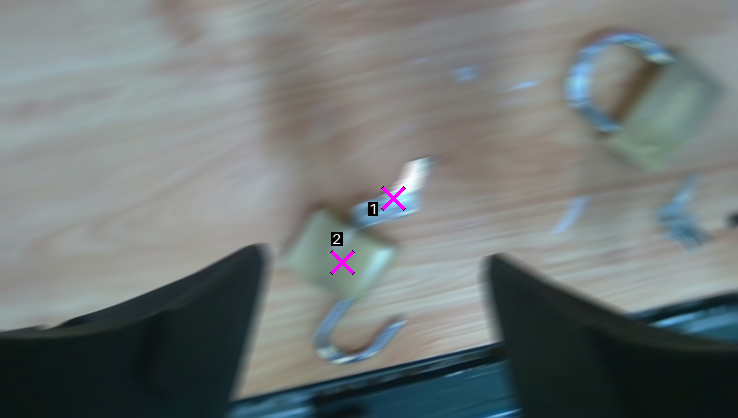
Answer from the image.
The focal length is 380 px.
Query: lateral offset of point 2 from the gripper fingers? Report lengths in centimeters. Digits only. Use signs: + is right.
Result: -2.3
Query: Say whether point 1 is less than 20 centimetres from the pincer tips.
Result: yes
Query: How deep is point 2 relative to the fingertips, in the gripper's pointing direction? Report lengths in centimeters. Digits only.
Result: 5.7
